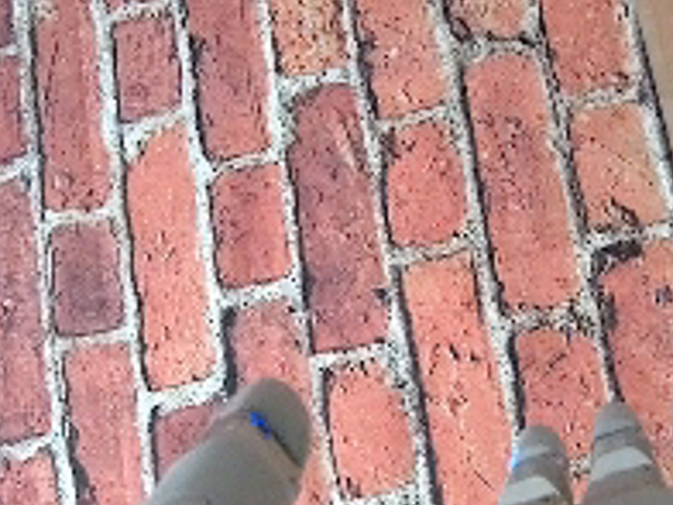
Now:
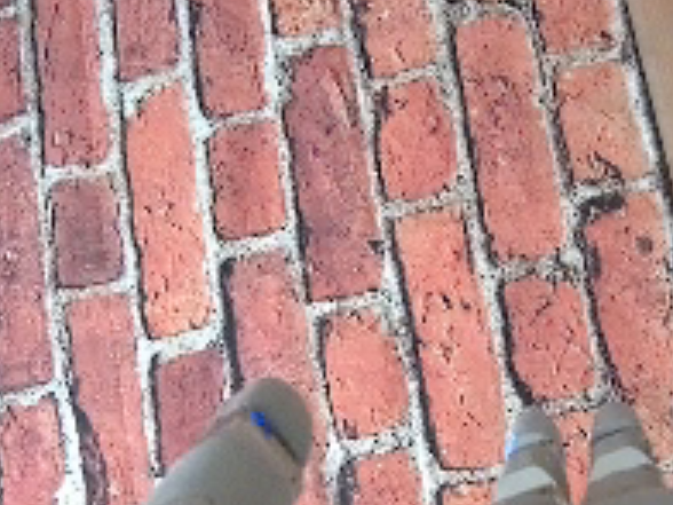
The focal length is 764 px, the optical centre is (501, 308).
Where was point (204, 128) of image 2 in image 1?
[207, 172]
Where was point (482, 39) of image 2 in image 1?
[493, 78]
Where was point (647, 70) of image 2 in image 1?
[665, 111]
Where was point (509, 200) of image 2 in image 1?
[521, 248]
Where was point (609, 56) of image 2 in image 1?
[625, 97]
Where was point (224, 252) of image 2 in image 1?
[227, 300]
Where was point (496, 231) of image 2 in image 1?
[507, 280]
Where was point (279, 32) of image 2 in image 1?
[283, 71]
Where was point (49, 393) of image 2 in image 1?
[46, 445]
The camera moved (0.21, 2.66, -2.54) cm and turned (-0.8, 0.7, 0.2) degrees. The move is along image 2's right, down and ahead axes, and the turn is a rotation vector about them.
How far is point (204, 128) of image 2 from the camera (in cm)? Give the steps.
Match in image 1: (207, 172)
Lens distortion: small, but non-square pixels can throw off triangulation
Depth by eye ~ 60.0 cm
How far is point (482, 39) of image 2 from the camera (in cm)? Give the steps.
Match in image 1: (493, 78)
Lens distortion: small, but non-square pixels can throw off triangulation
Depth by eye ~ 58.4 cm
